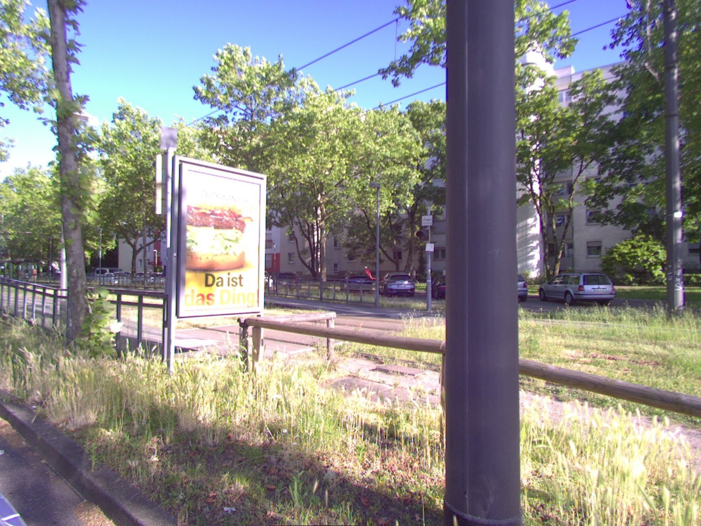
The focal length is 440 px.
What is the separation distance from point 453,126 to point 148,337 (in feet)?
27.5

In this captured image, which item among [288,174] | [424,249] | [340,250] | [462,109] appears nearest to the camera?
[462,109]

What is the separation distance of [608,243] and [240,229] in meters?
40.3

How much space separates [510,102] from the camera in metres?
1.99

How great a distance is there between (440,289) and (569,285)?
6.02 m

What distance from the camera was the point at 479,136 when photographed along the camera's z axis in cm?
198

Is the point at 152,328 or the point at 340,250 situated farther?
the point at 340,250

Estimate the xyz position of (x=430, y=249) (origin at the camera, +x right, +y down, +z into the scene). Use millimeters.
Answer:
(8440, -1388, 47421)

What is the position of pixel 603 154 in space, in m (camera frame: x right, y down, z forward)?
(15.69, -6.59, 28.38)

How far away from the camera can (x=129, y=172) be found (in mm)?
27952

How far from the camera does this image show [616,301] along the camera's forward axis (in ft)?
70.9

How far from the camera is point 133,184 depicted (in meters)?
33.5

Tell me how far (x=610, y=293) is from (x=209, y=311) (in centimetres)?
1921

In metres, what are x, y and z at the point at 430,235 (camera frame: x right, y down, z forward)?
(8.46, -2.85, 47.39)

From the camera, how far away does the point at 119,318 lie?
6175 millimetres

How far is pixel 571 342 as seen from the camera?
8522mm

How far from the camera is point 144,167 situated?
92.3 feet

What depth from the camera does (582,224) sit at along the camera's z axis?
1569 inches

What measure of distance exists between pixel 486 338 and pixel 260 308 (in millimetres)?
4604

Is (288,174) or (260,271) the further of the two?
(288,174)

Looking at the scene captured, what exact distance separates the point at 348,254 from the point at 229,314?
142ft

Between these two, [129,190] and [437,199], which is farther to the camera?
[437,199]

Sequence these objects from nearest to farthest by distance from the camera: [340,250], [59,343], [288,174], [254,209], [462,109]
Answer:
[462,109] → [254,209] → [59,343] → [288,174] → [340,250]
